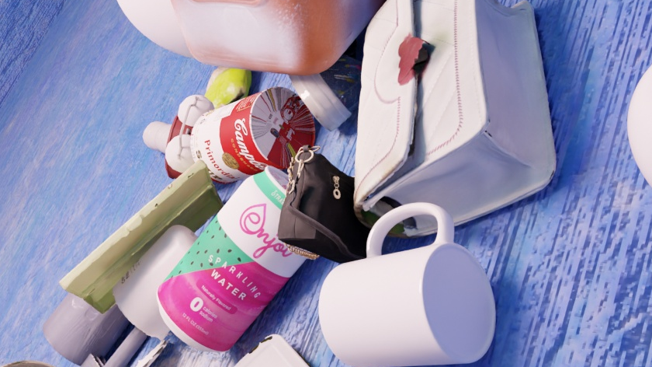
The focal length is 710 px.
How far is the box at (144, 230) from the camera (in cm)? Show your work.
Opposite edges: (79, 298), (211, 180)
True span ≈ 18.9 cm
Span in pixels = √((211 − 79)² + (298 − 180)²) = 177 px
Distance from the camera = focal length × true span / span in pixels = 710 × 18.9 / 177 = 75.8 cm
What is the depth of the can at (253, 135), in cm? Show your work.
Opposite edges: (195, 159), (311, 114)
True span ≈ 13.6 cm
Span in pixels = √((311 − 195)² + (159 − 114)²) = 124 px
Distance from the camera = focal length × true span / span in pixels = 710 × 13.6 / 124 = 77.9 cm
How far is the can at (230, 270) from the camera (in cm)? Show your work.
Opposite edges: (288, 179), (165, 323)
True span ≈ 17.4 cm
Span in pixels = √((288 − 165)² + (323 − 179)²) = 189 px
Distance from the camera = focal length × true span / span in pixels = 710 × 17.4 / 189 = 65.4 cm
